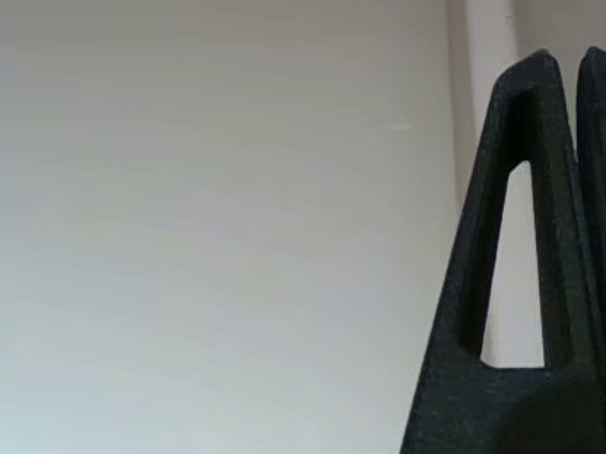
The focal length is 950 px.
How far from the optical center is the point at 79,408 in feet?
0.96

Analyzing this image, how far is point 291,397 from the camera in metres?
0.29

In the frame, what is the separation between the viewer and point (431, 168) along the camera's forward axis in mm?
331

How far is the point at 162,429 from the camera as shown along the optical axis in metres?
0.29

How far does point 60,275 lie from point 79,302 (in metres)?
0.01

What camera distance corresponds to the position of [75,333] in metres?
0.31

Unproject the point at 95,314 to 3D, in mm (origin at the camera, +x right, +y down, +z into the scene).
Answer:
(-62, 26, 312)

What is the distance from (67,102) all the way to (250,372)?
0.455 feet

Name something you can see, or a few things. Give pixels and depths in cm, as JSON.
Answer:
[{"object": "counter", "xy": [132, 174], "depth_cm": 34.5}]

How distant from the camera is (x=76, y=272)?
0.32 metres

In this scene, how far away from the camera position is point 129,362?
0.30 m

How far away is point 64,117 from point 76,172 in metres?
0.03

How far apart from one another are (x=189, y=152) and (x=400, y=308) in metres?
0.10

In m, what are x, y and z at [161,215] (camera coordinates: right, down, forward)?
(-0.046, -0.004, 0.333)

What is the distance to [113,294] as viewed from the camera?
0.32 metres
